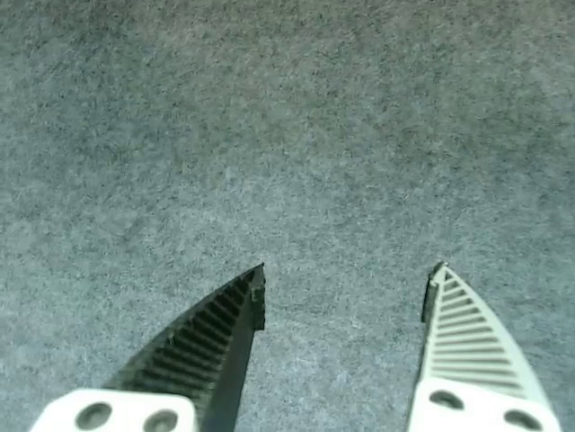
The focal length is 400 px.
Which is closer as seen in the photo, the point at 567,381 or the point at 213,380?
the point at 213,380

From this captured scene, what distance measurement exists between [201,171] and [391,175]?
119mm

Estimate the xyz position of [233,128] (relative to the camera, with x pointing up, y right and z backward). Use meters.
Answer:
(0.056, -0.034, -0.260)

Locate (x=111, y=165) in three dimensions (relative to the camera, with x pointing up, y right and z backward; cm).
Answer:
(3.4, -11.7, -27.2)

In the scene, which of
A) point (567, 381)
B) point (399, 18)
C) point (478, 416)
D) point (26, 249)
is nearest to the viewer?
point (478, 416)

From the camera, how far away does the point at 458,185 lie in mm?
236

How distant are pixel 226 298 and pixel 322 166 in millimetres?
151

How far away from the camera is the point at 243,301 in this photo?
0.115 metres

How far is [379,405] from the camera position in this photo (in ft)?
0.764

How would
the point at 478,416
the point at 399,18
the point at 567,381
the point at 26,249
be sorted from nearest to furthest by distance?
the point at 478,416, the point at 567,381, the point at 399,18, the point at 26,249

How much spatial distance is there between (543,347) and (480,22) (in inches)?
7.46

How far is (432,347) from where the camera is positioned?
9.0 cm

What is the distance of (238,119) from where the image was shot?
0.260 meters

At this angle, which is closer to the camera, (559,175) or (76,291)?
(559,175)

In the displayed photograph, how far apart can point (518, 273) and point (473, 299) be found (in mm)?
145

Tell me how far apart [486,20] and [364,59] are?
0.243 ft

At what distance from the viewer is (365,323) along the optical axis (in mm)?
238

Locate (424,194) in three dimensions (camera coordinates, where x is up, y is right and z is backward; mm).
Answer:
(12, 81, -238)

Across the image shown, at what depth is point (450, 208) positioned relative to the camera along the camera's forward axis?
9.27 inches

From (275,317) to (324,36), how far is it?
0.581 feet

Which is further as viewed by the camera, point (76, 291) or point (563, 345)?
point (76, 291)

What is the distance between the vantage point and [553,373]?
0.220 metres

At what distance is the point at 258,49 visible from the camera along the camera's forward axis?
26.2 cm
